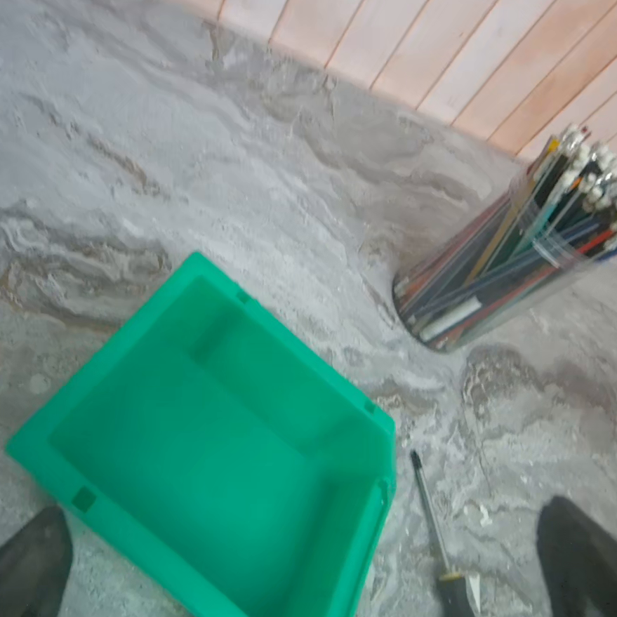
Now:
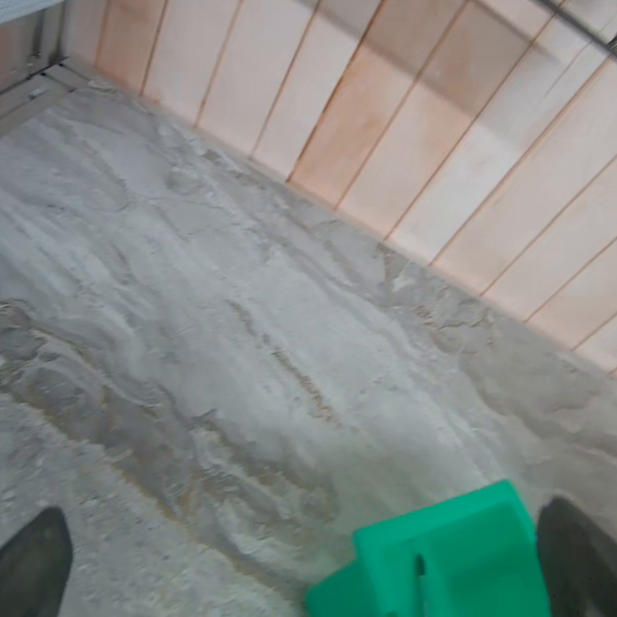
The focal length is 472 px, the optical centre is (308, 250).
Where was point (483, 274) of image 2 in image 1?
[324, 43]
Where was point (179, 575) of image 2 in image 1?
[7, 339]
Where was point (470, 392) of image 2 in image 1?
[307, 154]
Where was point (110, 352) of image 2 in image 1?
out of view
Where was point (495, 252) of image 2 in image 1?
[330, 15]
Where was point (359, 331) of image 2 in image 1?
[187, 111]
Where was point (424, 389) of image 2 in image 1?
[259, 156]
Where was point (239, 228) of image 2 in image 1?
[28, 16]
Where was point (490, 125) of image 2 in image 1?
out of view
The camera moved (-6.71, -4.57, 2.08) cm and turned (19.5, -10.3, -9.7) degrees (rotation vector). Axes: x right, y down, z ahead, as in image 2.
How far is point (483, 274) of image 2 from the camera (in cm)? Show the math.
Same point in image 1: (324, 43)
Lens distortion: small, but non-square pixels can throw off triangulation
Depth: about 56.2 cm
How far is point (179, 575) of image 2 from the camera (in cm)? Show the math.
Same point in image 1: (7, 339)
Lens distortion: small, but non-square pixels can throw off triangulation
Depth: about 24.3 cm
